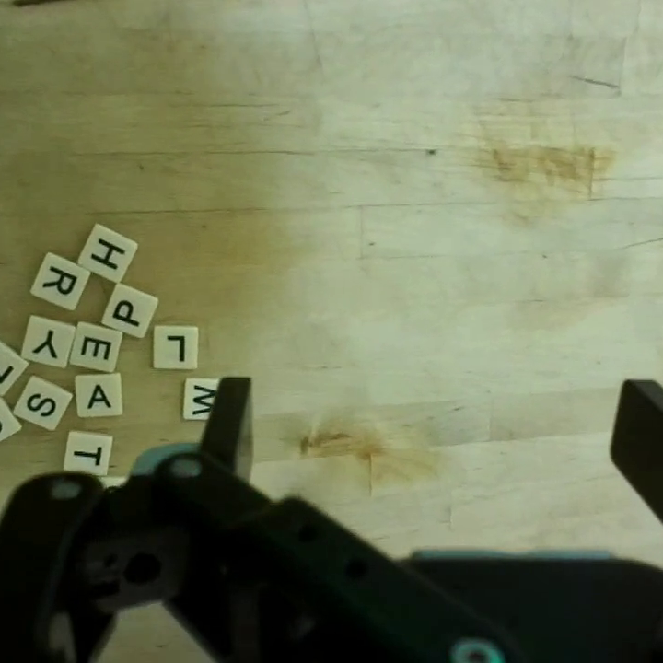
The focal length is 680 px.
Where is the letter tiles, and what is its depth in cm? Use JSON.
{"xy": [97, 348], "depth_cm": 28.6}
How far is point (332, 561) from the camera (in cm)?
8.6
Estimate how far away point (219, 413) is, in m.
0.137
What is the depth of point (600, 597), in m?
0.088
